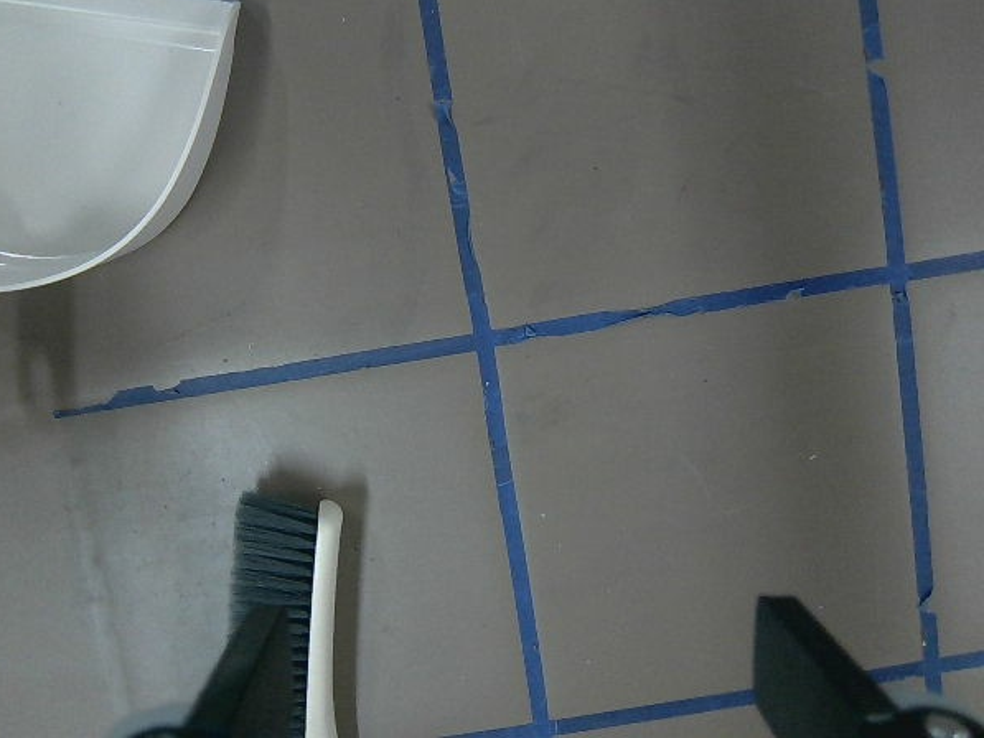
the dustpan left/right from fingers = Left: 22.3 centimeters.
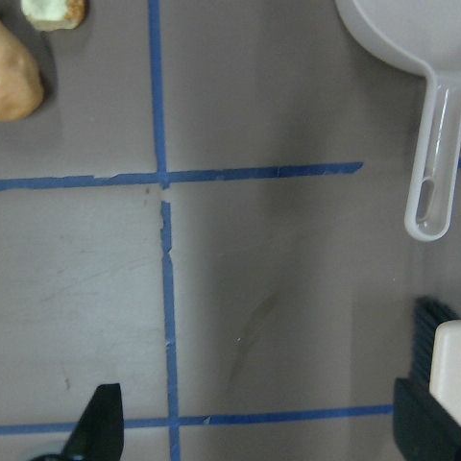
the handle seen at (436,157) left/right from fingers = Right: 15.1 centimeters.
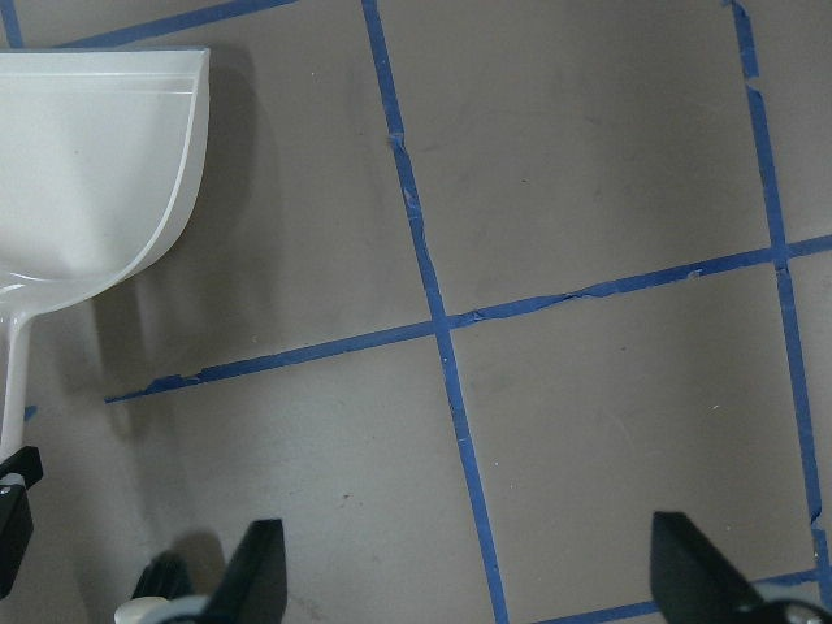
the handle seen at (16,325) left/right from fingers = Left: 26.5 centimeters.
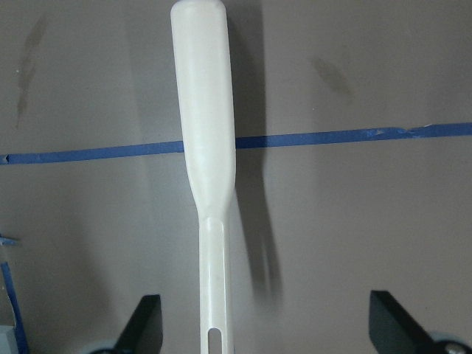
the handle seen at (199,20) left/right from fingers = Left: 3.7 centimeters.
